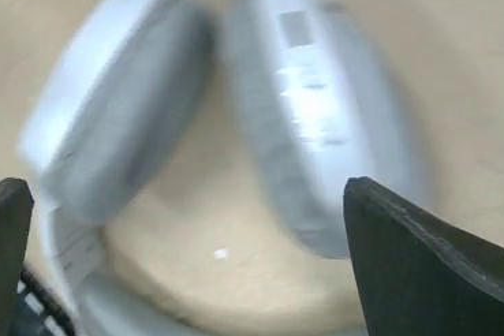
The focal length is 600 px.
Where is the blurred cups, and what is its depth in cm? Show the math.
Location: (313, 105)
Opposite edges: (247, 138), (391, 78)
Apparent span = √((391 - 247)² + (138 - 78)²) = 156 px
Actual span ≈ 5.9 cm
Distance from the camera = focal length · actual span / apparent span = 600 · 5.9 / 156 = 22.7 cm
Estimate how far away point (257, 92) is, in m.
0.219
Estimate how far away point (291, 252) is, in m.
0.310
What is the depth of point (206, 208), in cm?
32.3
